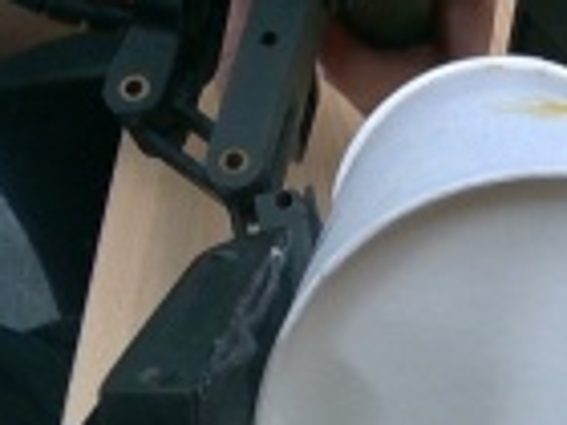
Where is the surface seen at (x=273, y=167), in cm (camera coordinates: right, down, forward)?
(-0.1, -0.8, 15.4)

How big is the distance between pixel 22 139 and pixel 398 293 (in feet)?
1.438

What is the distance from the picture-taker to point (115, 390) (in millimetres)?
72

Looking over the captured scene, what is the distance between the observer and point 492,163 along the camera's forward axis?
0.243 feet

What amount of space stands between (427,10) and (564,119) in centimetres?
13.3

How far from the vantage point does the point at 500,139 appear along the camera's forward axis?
0.081m

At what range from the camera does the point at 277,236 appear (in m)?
0.103

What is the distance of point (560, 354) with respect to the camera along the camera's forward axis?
0.241ft

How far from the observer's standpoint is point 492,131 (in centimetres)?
8.4

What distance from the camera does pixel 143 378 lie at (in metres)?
0.074

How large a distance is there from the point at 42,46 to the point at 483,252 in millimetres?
426

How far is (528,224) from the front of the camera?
7.1 cm

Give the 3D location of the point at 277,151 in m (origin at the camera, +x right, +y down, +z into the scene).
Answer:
(0.000, -0.010, 0.155)

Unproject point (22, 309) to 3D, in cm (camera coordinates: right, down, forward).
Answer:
(-34.0, 13.2, 126.3)

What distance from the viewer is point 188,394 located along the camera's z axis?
0.231ft
